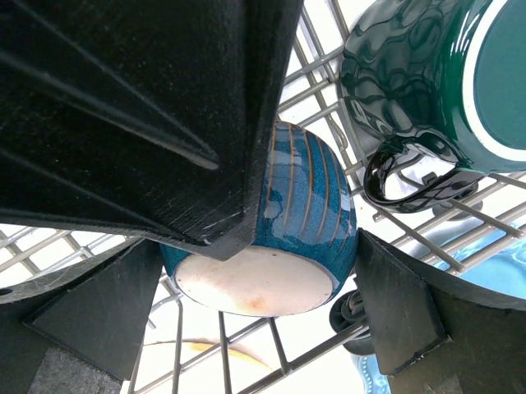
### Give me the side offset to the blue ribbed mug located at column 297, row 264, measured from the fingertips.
right: 0.015 metres

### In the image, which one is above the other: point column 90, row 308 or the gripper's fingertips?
the gripper's fingertips

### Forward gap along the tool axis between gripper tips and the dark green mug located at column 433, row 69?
~0.029 metres

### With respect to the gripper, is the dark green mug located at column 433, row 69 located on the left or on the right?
right

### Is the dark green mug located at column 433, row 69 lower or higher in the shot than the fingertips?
higher

